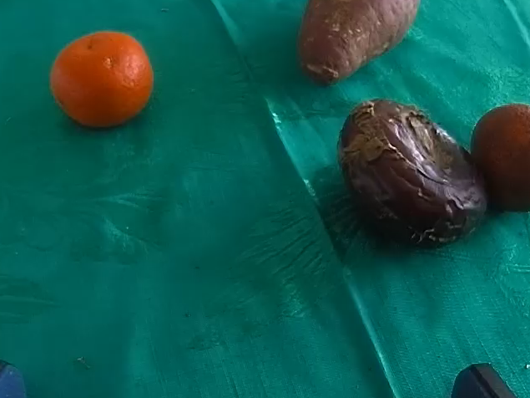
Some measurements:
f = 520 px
The dark brown fruit located at 411,179 needs to end up where the sweet potato located at 360,13 is; how far left/right, up/down and forward/back should it go by the camera's axes? left: 0.001 m, up: 0.060 m, forward: 0.040 m
What horizontal direction, left or right, takes the orange located at 100,81 to the dark brown fruit located at 411,179 in this picture? right
Is the dark brown fruit located at 411,179 too wide to fit in a gripper that opens to 0.03 m? Return a boolean. true
Is the orange located at 100,81 narrow enough for the fingers, given they open to 0.02 m? Return a boolean. false
